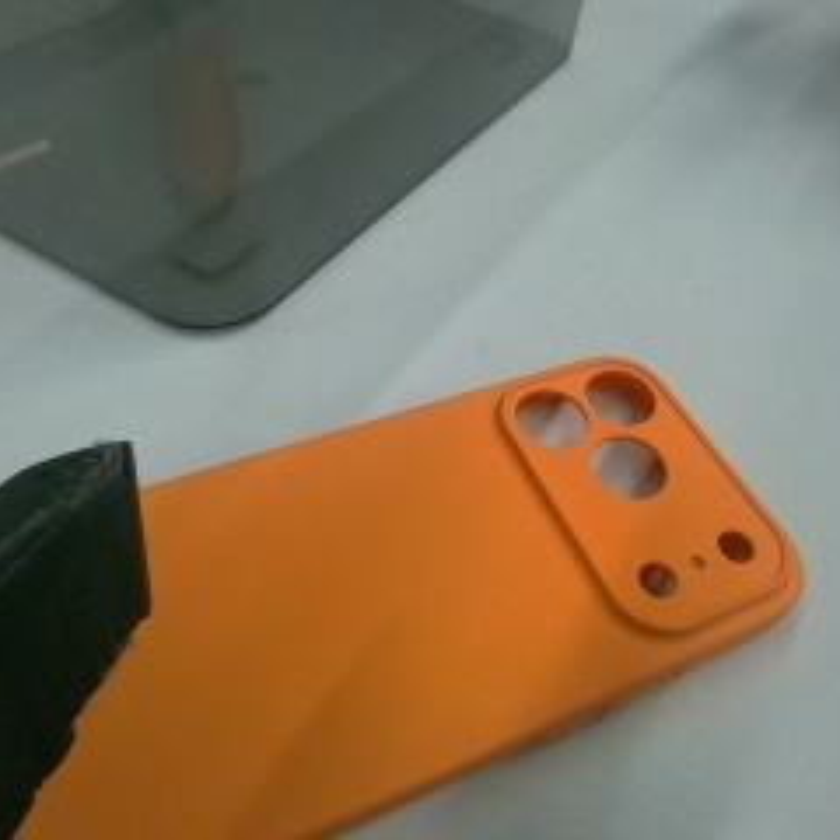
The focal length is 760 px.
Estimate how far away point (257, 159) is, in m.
0.25
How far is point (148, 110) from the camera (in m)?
0.26
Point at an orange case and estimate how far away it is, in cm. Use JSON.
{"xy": [439, 575], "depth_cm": 14.9}
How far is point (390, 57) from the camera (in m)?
0.30
